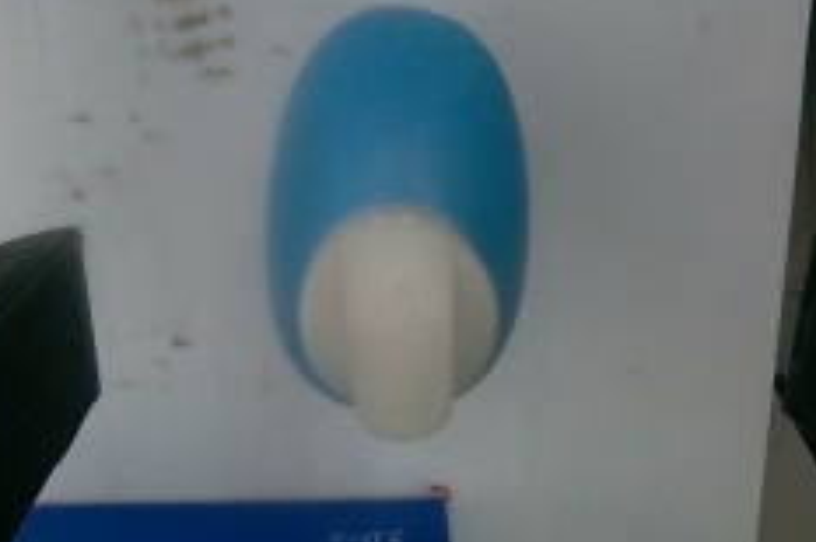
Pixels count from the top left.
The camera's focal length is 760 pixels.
Operator: If this picture were rotated 90 degrees clockwise, which of the white cap at pixel (400, 319) or the blue bottle at pixel (400, 162) would be further left?
Robot: the white cap
Operator: Discarding the one that sits lower in the picture, which of the blue bottle at pixel (400, 162) or the white cap at pixel (400, 319) is kept?
Robot: the blue bottle
